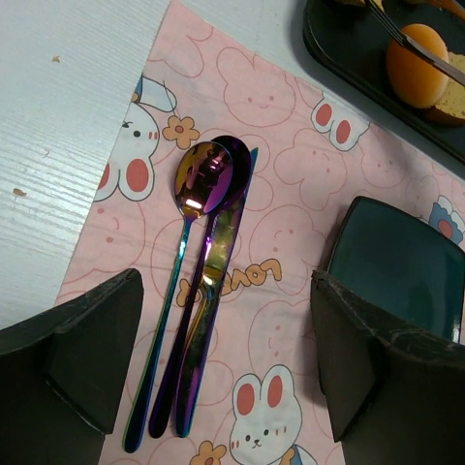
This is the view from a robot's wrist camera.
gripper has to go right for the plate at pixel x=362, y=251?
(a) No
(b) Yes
b

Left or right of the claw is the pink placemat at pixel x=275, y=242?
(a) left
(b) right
b

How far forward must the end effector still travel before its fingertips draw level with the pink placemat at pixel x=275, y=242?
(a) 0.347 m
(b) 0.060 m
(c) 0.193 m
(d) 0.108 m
d

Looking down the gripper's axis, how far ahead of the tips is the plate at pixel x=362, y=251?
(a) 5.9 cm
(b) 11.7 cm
b

